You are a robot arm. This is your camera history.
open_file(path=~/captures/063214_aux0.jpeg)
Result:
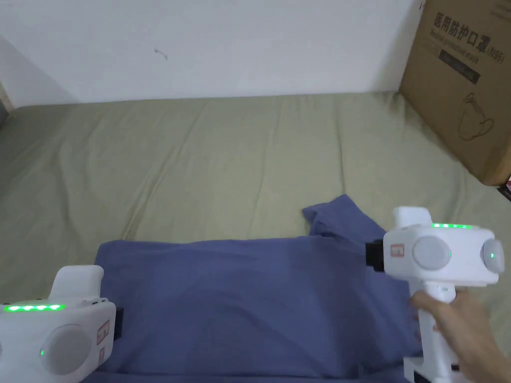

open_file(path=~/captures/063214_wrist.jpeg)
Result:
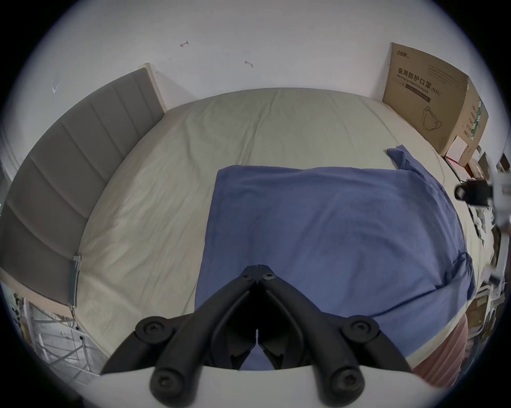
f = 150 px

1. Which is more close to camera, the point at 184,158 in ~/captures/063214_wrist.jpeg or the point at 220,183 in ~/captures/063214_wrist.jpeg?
point at 220,183 in ~/captures/063214_wrist.jpeg
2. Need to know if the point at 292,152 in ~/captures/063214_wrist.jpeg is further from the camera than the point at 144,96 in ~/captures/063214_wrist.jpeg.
nope
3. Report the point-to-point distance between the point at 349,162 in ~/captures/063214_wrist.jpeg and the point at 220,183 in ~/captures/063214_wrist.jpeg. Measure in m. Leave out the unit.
0.295
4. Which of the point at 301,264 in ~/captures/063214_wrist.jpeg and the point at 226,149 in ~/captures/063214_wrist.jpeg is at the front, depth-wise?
point at 301,264 in ~/captures/063214_wrist.jpeg
